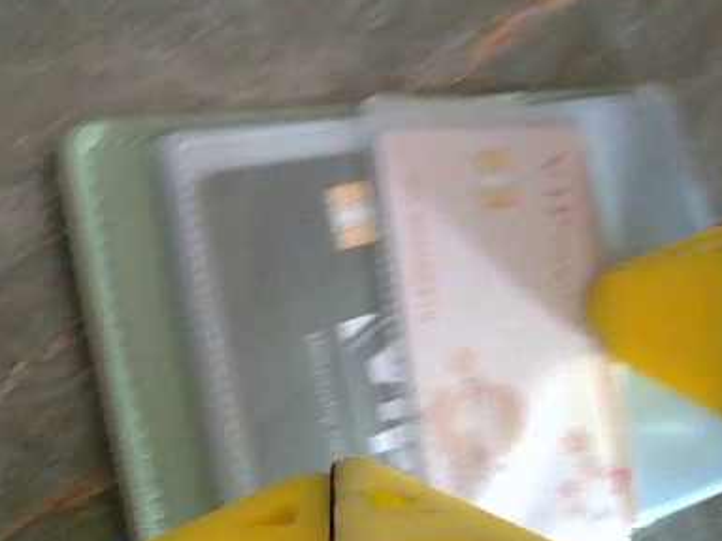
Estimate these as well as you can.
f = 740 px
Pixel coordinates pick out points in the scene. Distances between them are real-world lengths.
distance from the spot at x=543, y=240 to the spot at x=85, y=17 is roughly 0.10 m
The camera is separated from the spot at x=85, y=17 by 0.12 m.
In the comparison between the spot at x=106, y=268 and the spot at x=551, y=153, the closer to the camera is the spot at x=106, y=268.
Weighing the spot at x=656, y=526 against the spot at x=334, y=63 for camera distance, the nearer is the spot at x=334, y=63.
